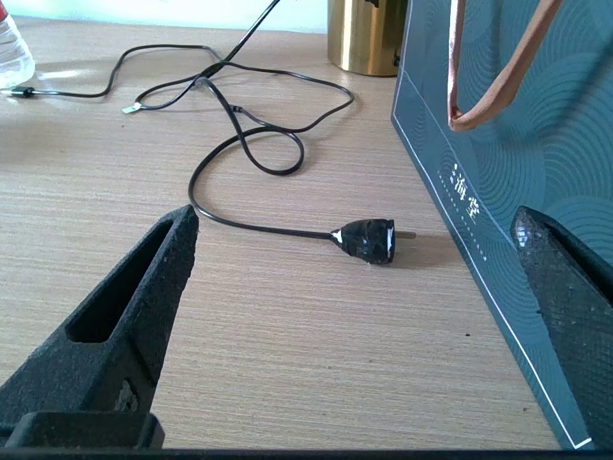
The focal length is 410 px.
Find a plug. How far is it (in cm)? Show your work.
Location: (364, 237)
Edge pixels: (373, 219), (373, 264)
Apparent size = 264 - 219 = 45 px
True size: about 3.1 cm
Depth = focal length * true size / apparent size = 410 * 3.1 / 45 = 28.2 cm
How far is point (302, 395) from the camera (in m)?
0.23
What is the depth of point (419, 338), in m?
0.25
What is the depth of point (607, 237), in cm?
16.4
